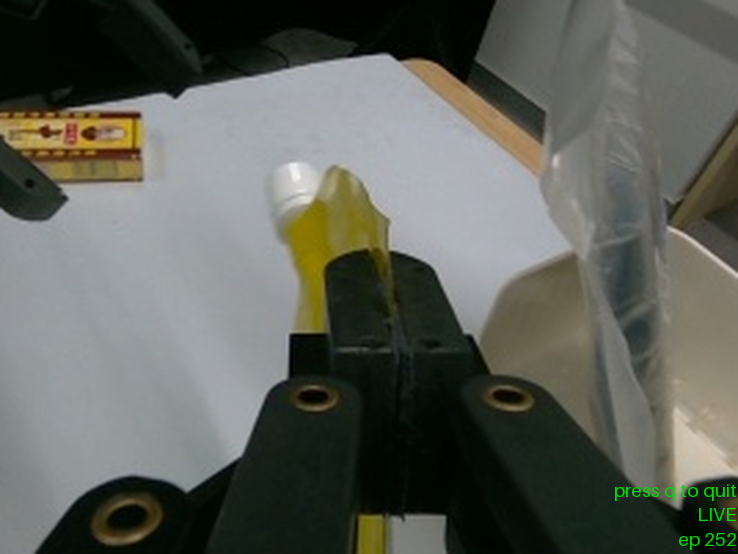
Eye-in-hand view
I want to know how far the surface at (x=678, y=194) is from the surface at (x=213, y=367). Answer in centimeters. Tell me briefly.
Close to 143.1cm.
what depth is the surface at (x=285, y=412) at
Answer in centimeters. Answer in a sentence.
It's roughly 6.8cm from the lens.
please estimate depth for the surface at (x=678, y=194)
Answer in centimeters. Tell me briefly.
148.1cm or so.
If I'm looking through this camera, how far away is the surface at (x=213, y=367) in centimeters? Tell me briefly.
Depth: 33.9cm.
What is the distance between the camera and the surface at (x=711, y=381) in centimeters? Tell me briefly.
35.5cm.
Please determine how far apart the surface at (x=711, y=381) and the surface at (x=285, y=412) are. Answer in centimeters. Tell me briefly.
Around 35.4cm, point to point.
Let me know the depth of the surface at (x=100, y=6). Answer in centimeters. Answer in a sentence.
It's roughly 23.0cm from the lens.
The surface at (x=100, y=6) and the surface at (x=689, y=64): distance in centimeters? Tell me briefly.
Approximately 141.3cm.
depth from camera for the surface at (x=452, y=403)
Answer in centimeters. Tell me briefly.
7.5cm or so.
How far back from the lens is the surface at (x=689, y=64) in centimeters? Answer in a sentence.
Its depth is about 133.9cm.
